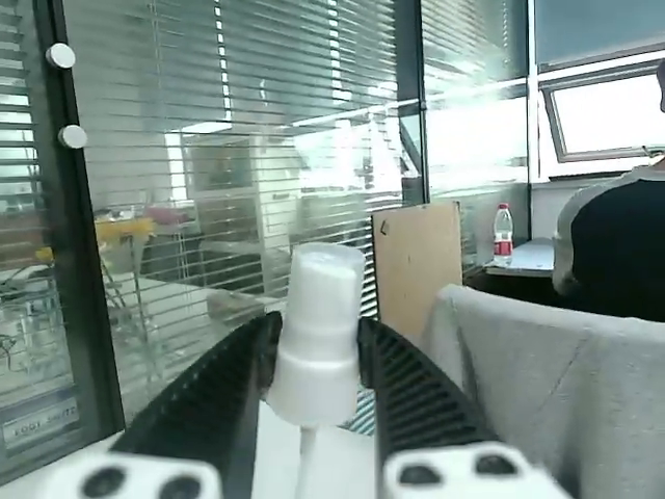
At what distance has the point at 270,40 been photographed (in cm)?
86.1

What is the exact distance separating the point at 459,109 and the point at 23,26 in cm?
116.6

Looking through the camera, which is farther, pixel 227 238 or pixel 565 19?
pixel 565 19

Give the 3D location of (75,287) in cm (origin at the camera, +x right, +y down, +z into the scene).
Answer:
(-35.9, 5.1, 63.4)

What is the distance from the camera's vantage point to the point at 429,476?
7.4cm

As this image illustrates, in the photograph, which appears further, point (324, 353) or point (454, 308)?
point (454, 308)

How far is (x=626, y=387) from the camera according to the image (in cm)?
41.4

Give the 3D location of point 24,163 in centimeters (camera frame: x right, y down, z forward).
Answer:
(-38.6, -10.5, 57.1)

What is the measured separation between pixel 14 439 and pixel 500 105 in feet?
5.341

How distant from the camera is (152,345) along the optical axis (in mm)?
714

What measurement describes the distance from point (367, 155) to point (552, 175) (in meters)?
1.240

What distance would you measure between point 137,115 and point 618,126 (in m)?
1.843

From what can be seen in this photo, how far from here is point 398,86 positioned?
3.855 ft

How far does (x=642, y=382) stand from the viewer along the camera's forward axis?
0.408 m

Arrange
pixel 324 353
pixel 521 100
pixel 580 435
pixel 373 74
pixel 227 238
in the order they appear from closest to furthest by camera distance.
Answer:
pixel 324 353, pixel 580 435, pixel 227 238, pixel 373 74, pixel 521 100

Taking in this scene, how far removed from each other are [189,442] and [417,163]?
122.2 centimetres

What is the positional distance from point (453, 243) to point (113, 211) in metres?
0.786

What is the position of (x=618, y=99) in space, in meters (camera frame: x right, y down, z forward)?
(1.083, -0.589, 1.840)

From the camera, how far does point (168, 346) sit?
2.413 feet

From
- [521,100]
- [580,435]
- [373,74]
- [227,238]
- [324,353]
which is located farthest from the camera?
[521,100]

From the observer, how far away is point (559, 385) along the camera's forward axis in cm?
44.0

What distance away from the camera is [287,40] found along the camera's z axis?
891mm

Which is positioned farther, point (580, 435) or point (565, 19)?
point (565, 19)
